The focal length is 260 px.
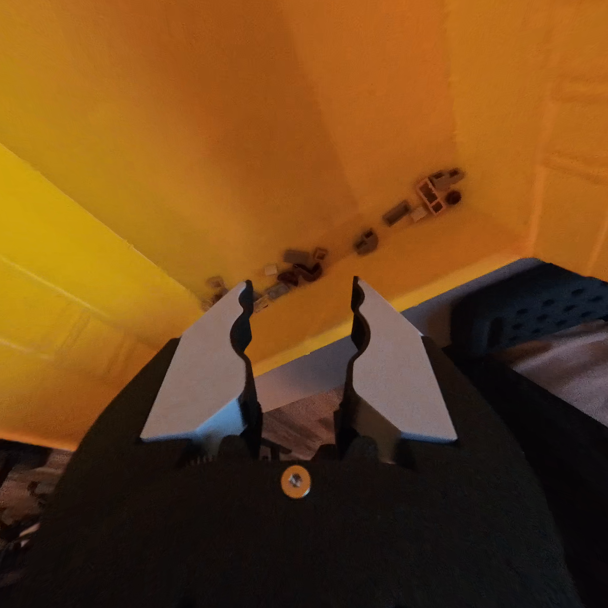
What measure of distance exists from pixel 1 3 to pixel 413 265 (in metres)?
0.19

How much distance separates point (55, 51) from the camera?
94mm

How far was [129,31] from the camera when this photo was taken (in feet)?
0.31

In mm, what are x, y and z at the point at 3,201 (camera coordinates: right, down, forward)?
(-121, -41, 102)

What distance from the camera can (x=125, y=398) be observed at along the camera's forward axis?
0.07m

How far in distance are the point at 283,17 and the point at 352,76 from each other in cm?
3.4

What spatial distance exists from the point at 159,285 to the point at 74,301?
48mm

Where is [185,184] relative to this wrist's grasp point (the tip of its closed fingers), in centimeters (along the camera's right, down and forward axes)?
(-6.1, -4.7, -2.1)

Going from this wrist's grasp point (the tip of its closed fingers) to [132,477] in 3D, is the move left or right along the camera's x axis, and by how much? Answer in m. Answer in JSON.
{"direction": "left", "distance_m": 0.036}

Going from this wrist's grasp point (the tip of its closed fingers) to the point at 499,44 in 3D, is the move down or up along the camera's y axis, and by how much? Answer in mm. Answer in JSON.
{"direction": "up", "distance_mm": 77}

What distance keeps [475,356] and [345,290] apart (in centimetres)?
19.7

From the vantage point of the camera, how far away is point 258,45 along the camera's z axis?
10.1 centimetres

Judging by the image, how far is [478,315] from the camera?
219 mm

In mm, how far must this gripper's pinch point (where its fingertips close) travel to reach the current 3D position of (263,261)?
35

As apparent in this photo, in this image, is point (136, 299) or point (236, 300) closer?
point (236, 300)

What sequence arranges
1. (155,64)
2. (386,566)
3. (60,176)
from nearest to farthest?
1. (386,566)
2. (155,64)
3. (60,176)

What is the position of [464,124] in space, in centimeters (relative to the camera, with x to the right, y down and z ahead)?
(7.8, -8.7, 12.4)

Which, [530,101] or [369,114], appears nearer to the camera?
[530,101]

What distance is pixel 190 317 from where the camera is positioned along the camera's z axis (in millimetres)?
171

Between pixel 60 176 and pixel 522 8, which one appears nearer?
pixel 522 8

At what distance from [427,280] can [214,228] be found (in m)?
0.13

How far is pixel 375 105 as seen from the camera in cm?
12.0

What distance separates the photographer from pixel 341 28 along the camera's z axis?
10.1 cm

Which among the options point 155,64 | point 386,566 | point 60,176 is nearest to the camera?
point 386,566

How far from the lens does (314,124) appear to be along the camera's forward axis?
12.2 centimetres

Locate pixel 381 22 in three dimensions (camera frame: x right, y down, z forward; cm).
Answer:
(3.1, -11.2, 10.1)
